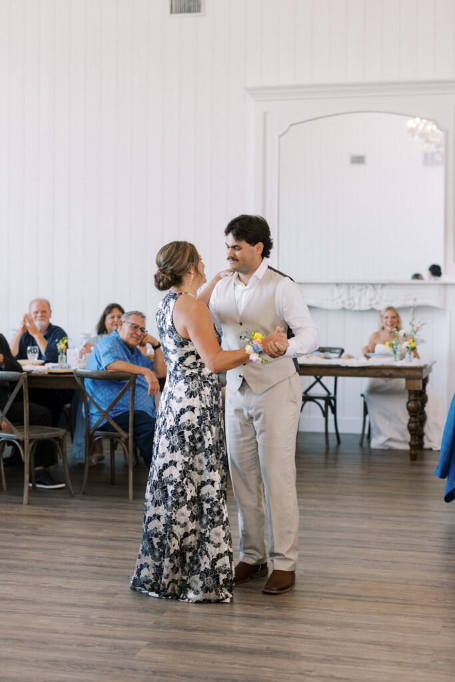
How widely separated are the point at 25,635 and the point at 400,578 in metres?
1.74

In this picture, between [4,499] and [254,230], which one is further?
[4,499]

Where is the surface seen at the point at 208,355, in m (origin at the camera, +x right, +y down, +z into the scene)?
(-0.08, 0.06, 3.50)

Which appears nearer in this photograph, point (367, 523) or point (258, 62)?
point (367, 523)

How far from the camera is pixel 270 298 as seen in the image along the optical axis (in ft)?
12.1

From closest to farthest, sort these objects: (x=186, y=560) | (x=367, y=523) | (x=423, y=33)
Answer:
(x=186, y=560), (x=367, y=523), (x=423, y=33)

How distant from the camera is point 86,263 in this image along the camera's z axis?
28.8ft

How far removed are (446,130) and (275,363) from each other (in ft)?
16.8

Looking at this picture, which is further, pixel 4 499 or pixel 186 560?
pixel 4 499

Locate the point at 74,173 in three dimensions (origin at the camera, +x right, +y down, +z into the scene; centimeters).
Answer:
(-160, -175, 875)

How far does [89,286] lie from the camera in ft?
28.8

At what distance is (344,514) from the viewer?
516 centimetres

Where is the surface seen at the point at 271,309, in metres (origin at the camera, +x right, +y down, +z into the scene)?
(0.19, -0.14, 3.71)

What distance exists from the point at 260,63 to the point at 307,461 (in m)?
3.99

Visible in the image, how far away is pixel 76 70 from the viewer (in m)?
8.69

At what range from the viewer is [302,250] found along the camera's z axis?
8.33 meters

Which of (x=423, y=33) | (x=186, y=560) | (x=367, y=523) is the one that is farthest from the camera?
(x=423, y=33)

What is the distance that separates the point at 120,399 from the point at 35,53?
4621 mm

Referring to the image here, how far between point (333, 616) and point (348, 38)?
6.19 meters

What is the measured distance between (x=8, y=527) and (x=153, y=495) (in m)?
1.56

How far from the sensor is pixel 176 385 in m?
3.67

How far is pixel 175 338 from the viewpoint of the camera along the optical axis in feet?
11.9

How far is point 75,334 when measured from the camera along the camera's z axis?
878 centimetres
